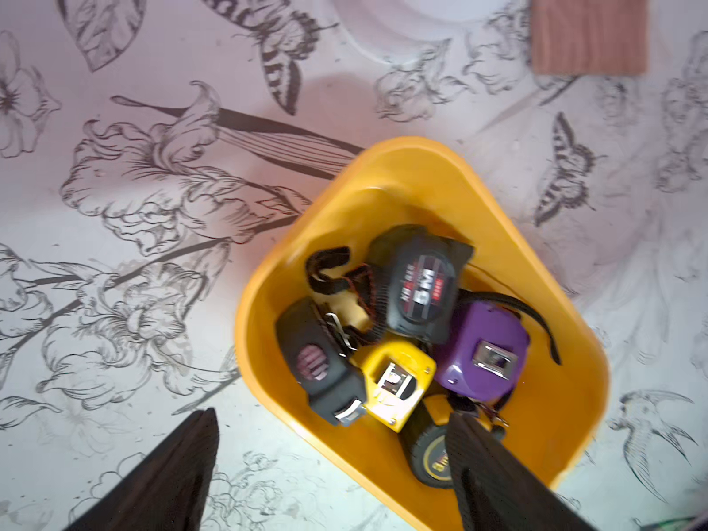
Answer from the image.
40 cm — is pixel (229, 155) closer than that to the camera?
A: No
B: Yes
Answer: B: Yes
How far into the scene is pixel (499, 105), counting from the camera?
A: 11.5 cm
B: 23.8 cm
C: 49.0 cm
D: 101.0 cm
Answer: B: 23.8 cm
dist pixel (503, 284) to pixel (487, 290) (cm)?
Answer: 1.6 cm
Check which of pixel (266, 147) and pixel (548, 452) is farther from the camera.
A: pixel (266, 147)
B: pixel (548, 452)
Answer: B: pixel (548, 452)
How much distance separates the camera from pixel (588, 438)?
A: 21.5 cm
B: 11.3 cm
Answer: A: 21.5 cm
